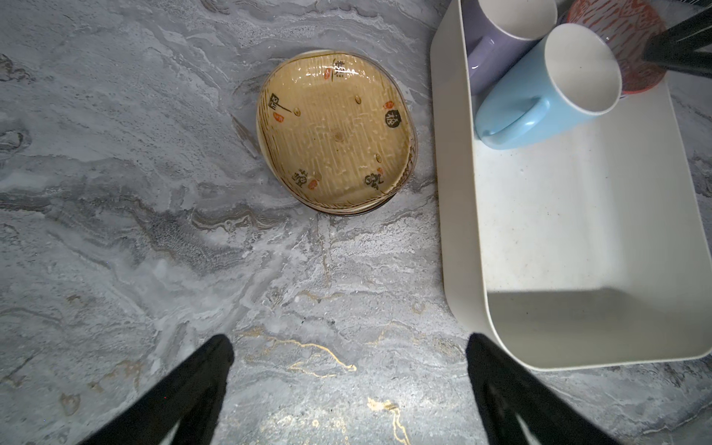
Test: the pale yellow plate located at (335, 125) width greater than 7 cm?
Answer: yes
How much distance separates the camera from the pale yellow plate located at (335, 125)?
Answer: around 25.2 cm
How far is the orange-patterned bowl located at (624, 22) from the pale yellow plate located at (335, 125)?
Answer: around 35.6 cm
